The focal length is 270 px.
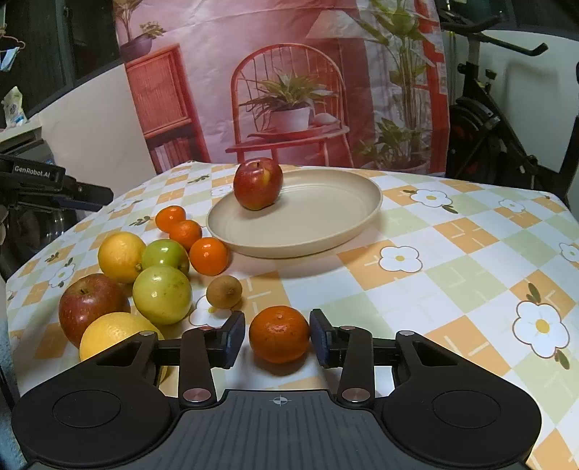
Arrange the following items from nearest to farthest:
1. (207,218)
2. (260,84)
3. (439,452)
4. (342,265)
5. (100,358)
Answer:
(439,452) < (100,358) < (342,265) < (207,218) < (260,84)

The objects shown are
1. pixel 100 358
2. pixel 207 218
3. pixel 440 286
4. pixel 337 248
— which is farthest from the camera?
pixel 207 218

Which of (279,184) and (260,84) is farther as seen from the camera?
(260,84)

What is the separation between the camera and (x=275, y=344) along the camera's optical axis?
0.126 m

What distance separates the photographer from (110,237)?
0.814 ft

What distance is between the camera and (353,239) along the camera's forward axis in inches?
10.08

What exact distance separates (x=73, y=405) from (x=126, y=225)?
0.428m

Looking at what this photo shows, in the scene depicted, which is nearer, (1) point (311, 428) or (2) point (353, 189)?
(1) point (311, 428)

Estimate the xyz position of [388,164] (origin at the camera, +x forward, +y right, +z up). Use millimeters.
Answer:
(1021, 469, 370)

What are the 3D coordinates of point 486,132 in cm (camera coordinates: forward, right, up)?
(77.7, 86.1, 49.6)

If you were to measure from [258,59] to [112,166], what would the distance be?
88.2 cm

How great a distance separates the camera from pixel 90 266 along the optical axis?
0.317 m

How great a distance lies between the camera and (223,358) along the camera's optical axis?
9.3 cm

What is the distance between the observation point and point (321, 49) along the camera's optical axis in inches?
29.27

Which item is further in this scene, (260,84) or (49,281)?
(260,84)

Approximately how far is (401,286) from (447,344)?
6.2 centimetres

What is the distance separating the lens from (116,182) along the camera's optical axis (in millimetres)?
1176

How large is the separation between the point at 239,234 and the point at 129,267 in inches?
4.87

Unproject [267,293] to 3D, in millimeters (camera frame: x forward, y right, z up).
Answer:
(217, -7, -33)

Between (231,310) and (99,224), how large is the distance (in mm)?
413

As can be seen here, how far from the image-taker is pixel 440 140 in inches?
38.27

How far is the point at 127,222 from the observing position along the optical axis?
1.376ft

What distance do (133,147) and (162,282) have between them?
1.220 metres
